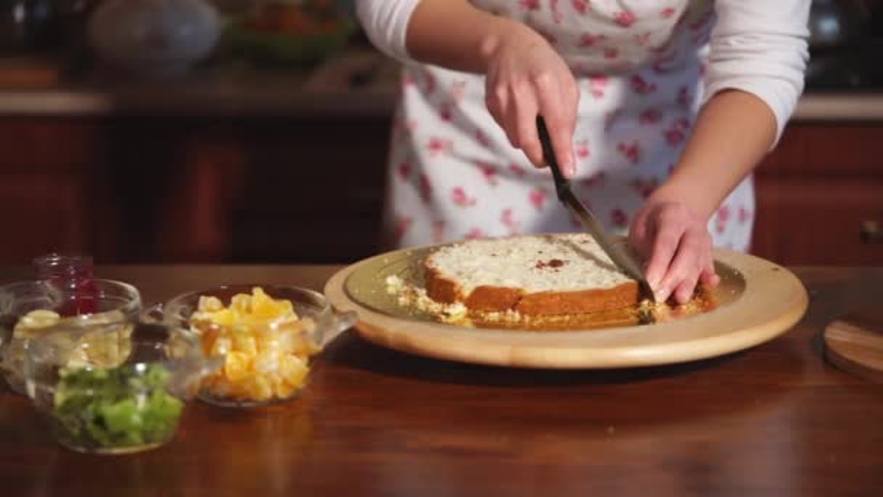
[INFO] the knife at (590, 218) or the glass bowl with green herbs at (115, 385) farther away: knife
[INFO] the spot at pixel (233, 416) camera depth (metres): 1.72
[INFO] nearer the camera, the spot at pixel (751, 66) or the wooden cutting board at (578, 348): wooden cutting board at (578, 348)
